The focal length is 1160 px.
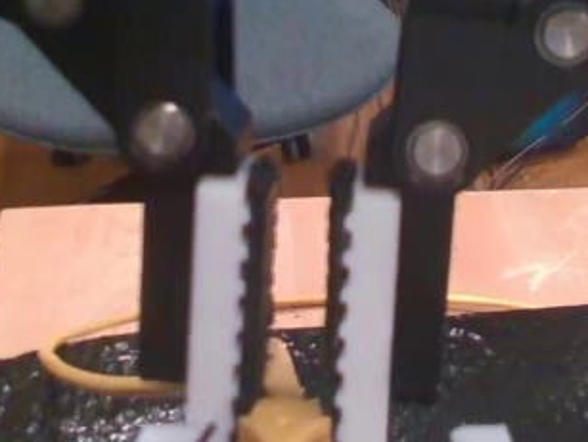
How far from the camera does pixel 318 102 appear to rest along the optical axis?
1272mm

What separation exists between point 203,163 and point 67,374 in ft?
1.234

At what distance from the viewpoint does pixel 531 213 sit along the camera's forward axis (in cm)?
71.5

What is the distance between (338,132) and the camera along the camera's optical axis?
201.3 centimetres

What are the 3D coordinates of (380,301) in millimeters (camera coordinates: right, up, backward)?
(10, -9, -137)

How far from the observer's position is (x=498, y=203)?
28.46 inches

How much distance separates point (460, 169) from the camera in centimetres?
13.5

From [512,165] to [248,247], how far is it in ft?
6.445

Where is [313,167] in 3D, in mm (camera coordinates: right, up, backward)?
(32, 89, -1940)

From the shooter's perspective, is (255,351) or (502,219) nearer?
(255,351)

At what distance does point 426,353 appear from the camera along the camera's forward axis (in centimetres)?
14.0

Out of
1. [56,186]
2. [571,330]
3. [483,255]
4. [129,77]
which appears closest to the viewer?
[129,77]

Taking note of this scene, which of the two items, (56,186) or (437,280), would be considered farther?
(56,186)

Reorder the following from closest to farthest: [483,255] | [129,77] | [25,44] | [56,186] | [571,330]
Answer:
[129,77] < [571,330] < [483,255] < [25,44] < [56,186]

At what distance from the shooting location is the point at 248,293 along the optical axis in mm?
137

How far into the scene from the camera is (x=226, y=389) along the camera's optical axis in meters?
0.137

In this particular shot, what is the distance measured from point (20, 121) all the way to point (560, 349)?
0.781 metres

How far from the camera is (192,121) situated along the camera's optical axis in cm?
13.2

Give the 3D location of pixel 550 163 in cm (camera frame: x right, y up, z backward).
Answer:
(45.8, 10.2, -206.3)

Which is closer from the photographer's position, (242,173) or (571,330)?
(242,173)

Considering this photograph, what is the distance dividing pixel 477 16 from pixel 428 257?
0.095 feet

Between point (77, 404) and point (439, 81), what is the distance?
37.9cm

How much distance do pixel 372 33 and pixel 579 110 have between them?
2.437 ft
